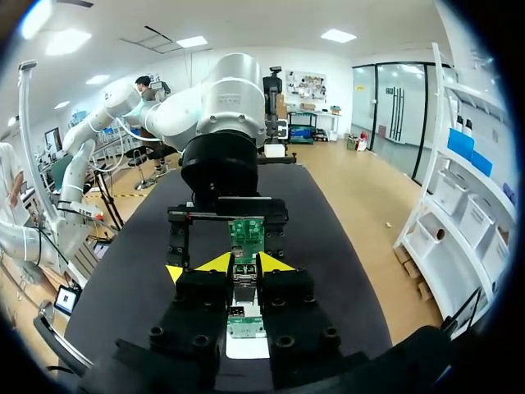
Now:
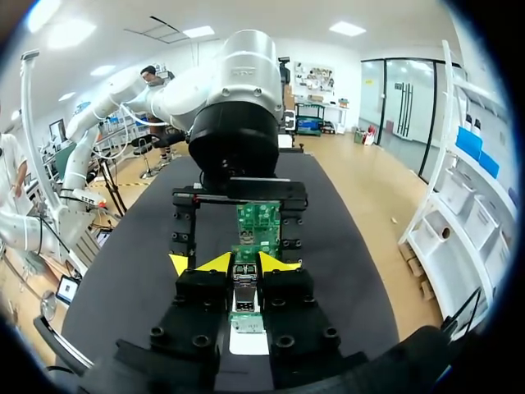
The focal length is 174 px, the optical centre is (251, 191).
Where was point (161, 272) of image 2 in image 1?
[158, 282]
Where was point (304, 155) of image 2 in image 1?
[296, 166]
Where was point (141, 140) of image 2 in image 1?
[136, 152]
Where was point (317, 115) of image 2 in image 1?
[309, 123]
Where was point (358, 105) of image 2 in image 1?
[350, 111]
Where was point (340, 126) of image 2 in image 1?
[332, 133]
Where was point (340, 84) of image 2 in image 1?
[331, 91]
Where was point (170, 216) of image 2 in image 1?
[165, 231]
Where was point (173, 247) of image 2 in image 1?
[169, 259]
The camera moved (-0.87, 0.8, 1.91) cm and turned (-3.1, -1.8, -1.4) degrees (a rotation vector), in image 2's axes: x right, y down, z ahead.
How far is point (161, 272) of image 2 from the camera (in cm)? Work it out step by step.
In image 1: (158, 282)
Lens distortion: too large to triangulate
Depth by eye ≈ 29.5 cm
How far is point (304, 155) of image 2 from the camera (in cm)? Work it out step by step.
In image 1: (296, 166)
Lens distortion: small
Without the rotation = (296, 166) rotated by (3.1, 1.8, 1.4) degrees = (303, 157)
Parallax in y = 157 − 155 = 2 px, too small to triangulate
Depth by eye ≈ 75.2 cm
